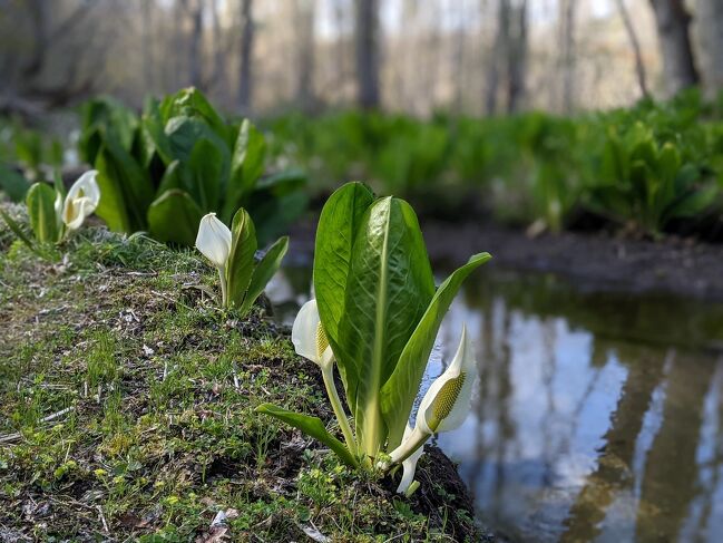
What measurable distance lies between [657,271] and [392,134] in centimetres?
332

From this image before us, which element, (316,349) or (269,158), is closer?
(316,349)

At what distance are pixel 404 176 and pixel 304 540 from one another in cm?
557

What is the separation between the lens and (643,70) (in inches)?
236

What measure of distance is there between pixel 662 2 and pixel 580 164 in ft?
8.44

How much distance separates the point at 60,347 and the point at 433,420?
980 mm

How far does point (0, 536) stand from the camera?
139 centimetres

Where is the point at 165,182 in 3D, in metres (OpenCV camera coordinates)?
(-0.66, -0.30, 2.67)

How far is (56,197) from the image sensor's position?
2.40 meters

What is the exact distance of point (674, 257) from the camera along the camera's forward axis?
18.3 feet

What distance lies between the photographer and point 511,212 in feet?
22.2

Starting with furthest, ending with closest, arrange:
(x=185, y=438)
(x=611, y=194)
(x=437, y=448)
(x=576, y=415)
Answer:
(x=611, y=194) > (x=576, y=415) > (x=437, y=448) > (x=185, y=438)

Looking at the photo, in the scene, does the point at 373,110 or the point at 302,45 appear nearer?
the point at 373,110

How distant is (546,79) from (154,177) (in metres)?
29.4

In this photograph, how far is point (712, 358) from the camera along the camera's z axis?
3.84 meters

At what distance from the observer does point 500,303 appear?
4.98 metres

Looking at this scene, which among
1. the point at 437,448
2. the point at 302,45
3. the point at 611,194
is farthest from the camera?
the point at 302,45

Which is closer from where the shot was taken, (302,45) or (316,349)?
(316,349)

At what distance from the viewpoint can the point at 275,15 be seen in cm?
5175

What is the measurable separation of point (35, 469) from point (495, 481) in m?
1.57

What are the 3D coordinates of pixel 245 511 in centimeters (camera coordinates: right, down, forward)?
(-21, 44, 145)

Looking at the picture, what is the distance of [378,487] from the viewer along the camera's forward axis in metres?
1.54

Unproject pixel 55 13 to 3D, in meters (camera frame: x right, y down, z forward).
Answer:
(-8.07, -6.77, 20.95)
